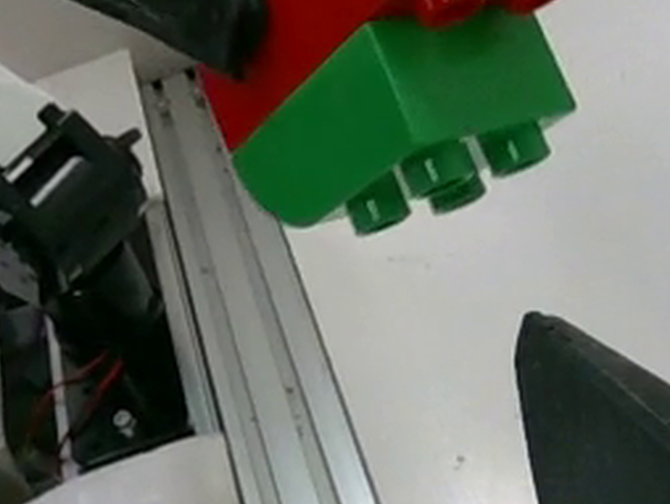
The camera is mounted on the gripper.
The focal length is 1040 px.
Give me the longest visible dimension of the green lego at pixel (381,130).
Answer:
51 mm
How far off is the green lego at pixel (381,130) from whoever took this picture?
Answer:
144 mm
